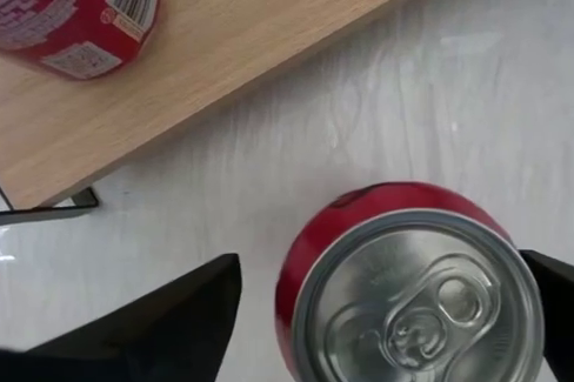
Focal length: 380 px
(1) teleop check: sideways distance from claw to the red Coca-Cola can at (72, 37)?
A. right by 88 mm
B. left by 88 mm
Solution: B
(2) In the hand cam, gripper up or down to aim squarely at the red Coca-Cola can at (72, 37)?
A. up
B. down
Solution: A
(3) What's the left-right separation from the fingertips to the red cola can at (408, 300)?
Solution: right by 4 mm
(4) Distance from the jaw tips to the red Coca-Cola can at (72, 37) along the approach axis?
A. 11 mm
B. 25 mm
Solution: B
